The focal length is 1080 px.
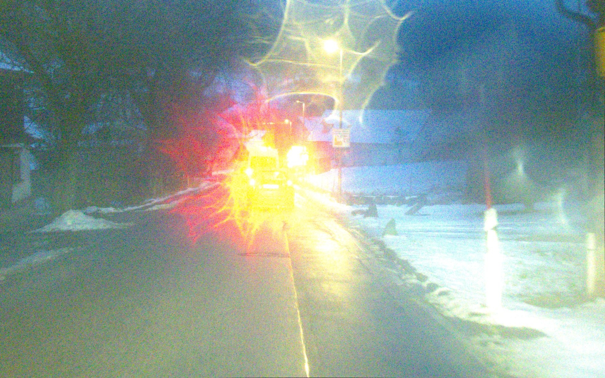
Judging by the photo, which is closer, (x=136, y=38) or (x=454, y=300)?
(x=454, y=300)

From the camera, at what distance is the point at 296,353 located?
30.1 feet

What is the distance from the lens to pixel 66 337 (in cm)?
1014

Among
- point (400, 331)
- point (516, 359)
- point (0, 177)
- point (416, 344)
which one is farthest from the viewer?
point (0, 177)

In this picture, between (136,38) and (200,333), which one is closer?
(200,333)

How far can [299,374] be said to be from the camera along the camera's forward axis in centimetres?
836

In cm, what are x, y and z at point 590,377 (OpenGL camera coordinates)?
(212, -139, -790)

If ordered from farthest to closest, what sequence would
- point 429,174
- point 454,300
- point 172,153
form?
point 172,153 → point 454,300 → point 429,174

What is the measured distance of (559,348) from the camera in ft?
31.0

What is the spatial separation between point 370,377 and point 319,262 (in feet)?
32.7

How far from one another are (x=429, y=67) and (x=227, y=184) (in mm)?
25873

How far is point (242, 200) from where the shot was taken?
121 feet

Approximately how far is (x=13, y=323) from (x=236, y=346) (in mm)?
3000

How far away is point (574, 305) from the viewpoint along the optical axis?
1329 centimetres

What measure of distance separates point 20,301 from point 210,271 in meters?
4.09

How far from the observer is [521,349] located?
9.40 m

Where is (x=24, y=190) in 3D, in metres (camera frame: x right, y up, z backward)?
(-10.64, -0.21, -41.64)

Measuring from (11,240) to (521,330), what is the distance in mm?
18760

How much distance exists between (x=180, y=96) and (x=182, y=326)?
5695cm

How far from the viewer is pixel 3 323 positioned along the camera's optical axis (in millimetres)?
11493

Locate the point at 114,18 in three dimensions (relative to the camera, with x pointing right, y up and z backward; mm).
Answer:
(-4897, 4363, -28462)

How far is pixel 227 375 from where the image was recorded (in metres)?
8.25

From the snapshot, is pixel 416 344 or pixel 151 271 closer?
pixel 416 344
